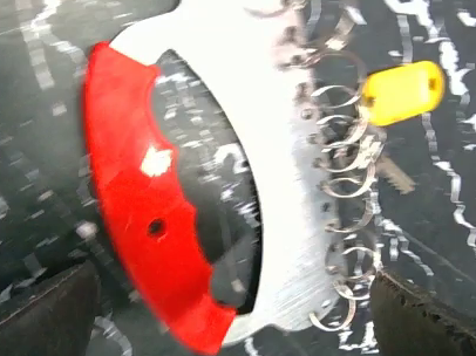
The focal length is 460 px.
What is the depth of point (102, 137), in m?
0.138
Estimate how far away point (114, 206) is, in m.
0.145
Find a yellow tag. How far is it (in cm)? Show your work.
Position in the image: (403, 91)
Endpoints: (396, 67), (412, 118)
Apparent size = √((412 - 396)² + (118 - 67)²) = 53 px
True size ≈ 2.4 cm
Depth = focal length × true size / apparent size = 460 × 2.4 / 53 = 20.8 cm
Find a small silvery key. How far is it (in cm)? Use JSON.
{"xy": [394, 176], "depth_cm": 21.4}
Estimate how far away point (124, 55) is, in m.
0.136
